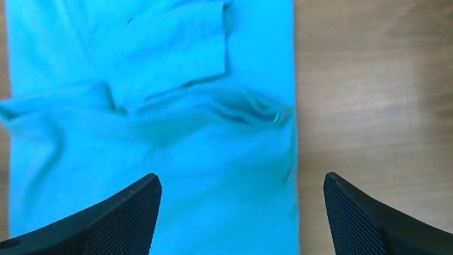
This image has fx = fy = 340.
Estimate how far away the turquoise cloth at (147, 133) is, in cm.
25.7
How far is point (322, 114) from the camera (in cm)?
23.4
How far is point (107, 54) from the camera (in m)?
0.245
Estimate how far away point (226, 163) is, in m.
0.234
